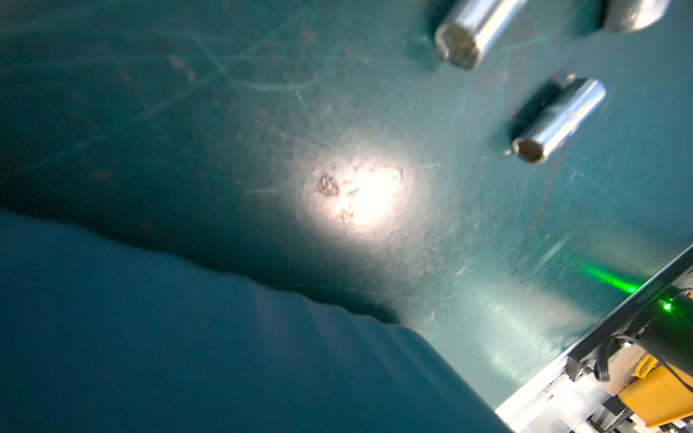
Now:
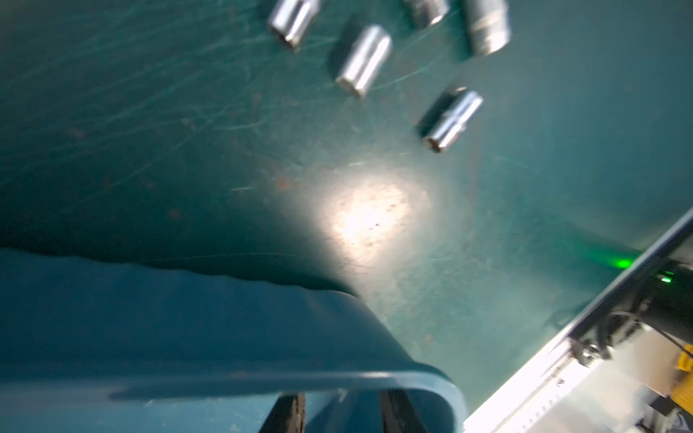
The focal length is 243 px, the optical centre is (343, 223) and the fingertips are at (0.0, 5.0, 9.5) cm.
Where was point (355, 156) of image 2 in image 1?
[429, 154]
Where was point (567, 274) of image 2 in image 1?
[589, 299]
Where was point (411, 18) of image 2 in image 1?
out of view
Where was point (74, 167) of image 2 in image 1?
out of view
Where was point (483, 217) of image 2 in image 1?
[539, 241]
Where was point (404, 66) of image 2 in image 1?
[521, 29]
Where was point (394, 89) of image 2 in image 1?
[500, 62]
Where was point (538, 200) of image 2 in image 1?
[593, 224]
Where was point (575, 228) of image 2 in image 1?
[609, 253]
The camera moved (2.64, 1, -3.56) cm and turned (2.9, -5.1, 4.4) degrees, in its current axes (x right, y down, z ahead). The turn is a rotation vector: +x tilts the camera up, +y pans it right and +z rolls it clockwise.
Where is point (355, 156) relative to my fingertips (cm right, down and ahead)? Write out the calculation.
In image 1: (429, 154)
Lens distortion: small
With the camera's turn undone = (429, 154) rotated by (-2.9, 5.1, -4.4) degrees = (447, 158)
Shift in x = 447 - 355 = 92 px
Pixels from centre = 447 - 343 = 104 px
Depth = (focal length × move right - pixels from centre × move ahead) / shift = (243 × 2.64 - 104 × (-3.56)) / 92 = (641.52 - (-370.24)) / 92 = 1011.76 / 92 = 11.0 cm
Right of the camera = (x - centre x) × depth / focal length = (355 - 343) × 11.0 / 243 = 0.5 cm
Down from the camera = (y - centre y) × depth / focal length = (156 - 223) × 11.0 / 243 = -3.0 cm
From the fingertips = (right, down, depth) - fingertips = (0.5, -3.0, 11.0) - (0.0, 5.0, 9.5) = (0.5, -8.0, 1.5) cm
Between the fingers? no
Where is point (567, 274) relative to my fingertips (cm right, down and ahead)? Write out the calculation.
In image 1: (589, 299)
Lens distortion: small
With the camera's turn undone = (589, 299) rotated by (-2.9, 5.1, -4.4) degrees = (649, 299)
Shift in x = 649 - 567 = 82 px
Pixels from centre = 649 - 343 = 306 px
Depth = (focal length × move right - pixels from centre × move ahead) / shift = (243 × 2.64 - 306 × (-3.56)) / 82 = (641.52 - (-1089.36)) / 82 = 1730.88 / 82 = 21.1 cm
Right of the camera ≈ 19.5 cm
Down from the camera ≈ 4.1 cm
From the fingertips = (right, down, depth) - fingertips = (19.5, 4.1, 21.1) - (0.0, 5.0, 9.5) = (19.5, -0.9, 11.6) cm
Between the fingers? no
